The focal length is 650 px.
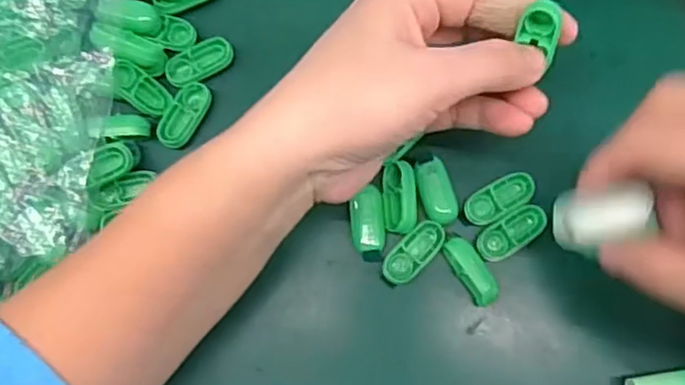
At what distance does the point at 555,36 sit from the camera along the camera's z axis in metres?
0.247

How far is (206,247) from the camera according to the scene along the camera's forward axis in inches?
9.01

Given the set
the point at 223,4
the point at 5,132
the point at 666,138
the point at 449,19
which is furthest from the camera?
the point at 223,4

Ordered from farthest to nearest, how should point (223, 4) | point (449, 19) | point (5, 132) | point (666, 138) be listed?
point (223, 4) → point (5, 132) → point (449, 19) → point (666, 138)

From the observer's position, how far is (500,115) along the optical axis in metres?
0.262

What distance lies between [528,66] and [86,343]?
0.618 feet

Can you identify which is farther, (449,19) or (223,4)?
(223,4)

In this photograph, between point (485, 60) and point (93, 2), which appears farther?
point (93, 2)

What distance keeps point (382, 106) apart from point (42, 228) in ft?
0.530

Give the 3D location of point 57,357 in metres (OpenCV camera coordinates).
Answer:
(-0.098, 0.057, 0.226)

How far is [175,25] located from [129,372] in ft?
0.557

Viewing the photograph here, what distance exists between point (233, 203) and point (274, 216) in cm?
1.9

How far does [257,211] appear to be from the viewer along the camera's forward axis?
23.3 centimetres

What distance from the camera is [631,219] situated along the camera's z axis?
0.815ft

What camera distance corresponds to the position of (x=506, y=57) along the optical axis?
0.239m

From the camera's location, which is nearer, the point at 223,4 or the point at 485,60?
the point at 485,60

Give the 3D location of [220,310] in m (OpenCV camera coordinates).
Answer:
(-0.049, 0.047, 0.262)

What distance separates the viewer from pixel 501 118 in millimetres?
261

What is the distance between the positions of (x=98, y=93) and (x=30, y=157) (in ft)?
0.133

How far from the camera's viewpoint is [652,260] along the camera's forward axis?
0.230 metres

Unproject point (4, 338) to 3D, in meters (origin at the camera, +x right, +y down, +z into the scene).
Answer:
(-0.117, 0.051, 0.227)

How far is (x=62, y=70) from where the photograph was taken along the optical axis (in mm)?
290

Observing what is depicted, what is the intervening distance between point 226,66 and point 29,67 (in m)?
0.089
